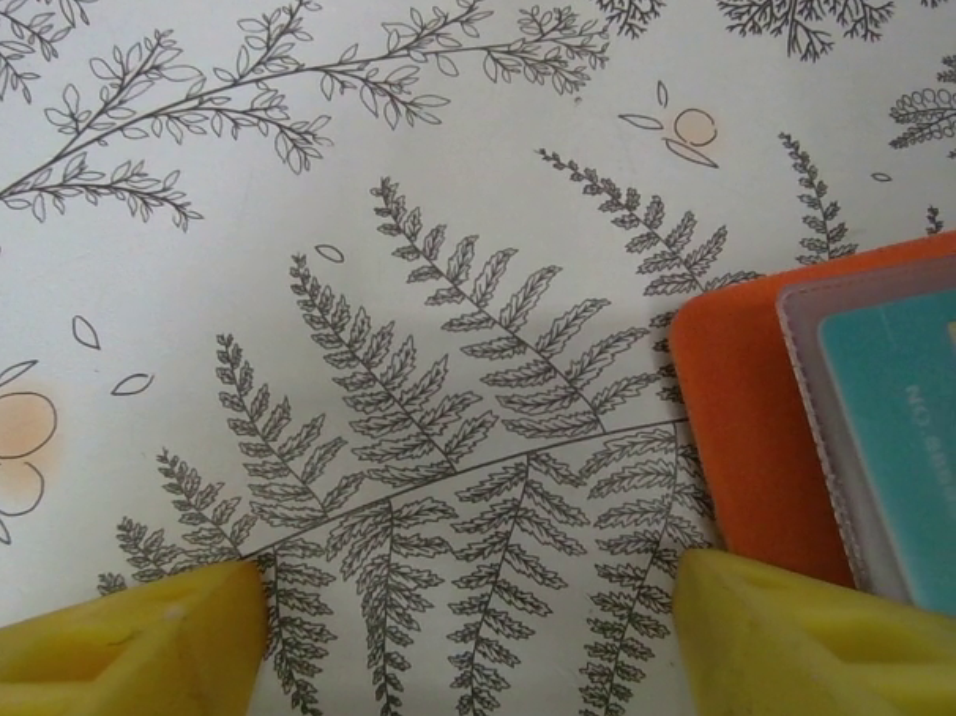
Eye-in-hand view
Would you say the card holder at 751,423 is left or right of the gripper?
Confirmed: right.

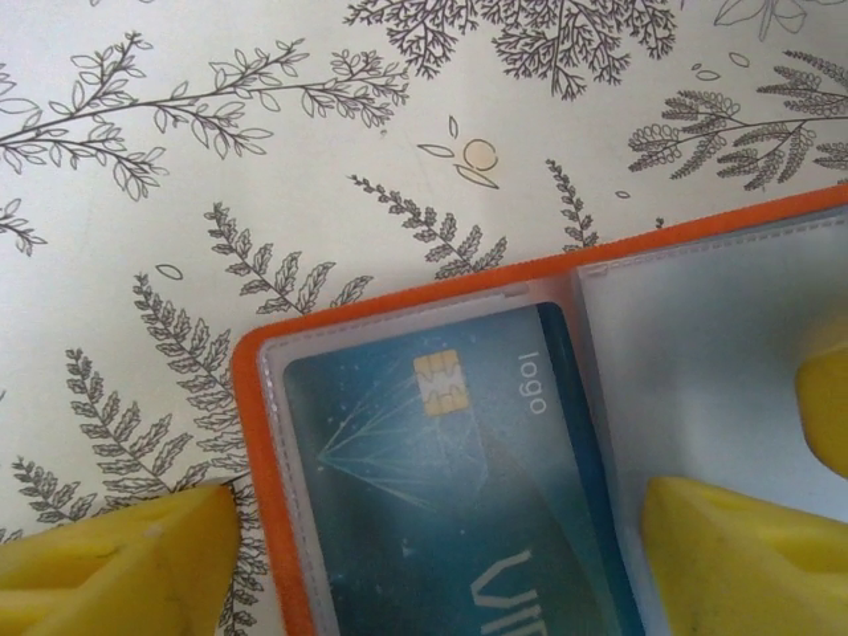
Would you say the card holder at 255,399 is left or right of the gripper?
Confirmed: left.

